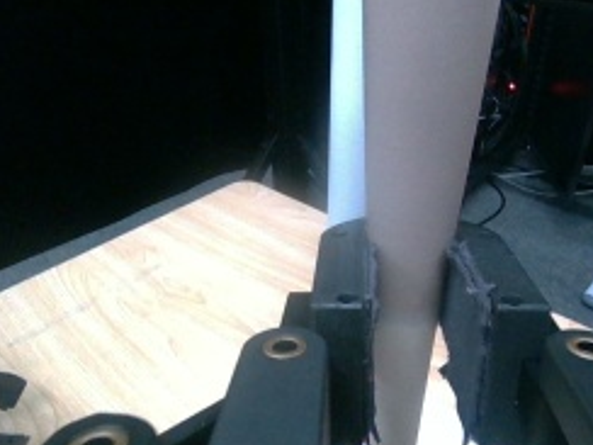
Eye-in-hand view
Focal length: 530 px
Camera-wise, the spot at pixel [142, 237] or the spot at pixel [399, 96], which is closer?
spot at pixel [399, 96]
Less than 3.5 cm from the camera: is that where the point at [424, 134] is? Return a boolean.
False
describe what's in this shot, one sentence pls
A black two-jaw gripper is closed around a smooth upright cylinder, with a light wood-grain surface behind it, a dark area at the left and some cables and a red light at the right.
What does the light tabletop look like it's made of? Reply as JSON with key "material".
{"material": "wood or wood-look laminate"}
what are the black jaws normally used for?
Gripping and holding objects
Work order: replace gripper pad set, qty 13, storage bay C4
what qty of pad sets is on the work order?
13 pad sets
How far is the spot at pixel [518, 220] from me, looking through this camera? [cm] Digits only.
173.9
Estimate depth: the spot at pixel [351, 348]. [cm] Digits only.
7.4
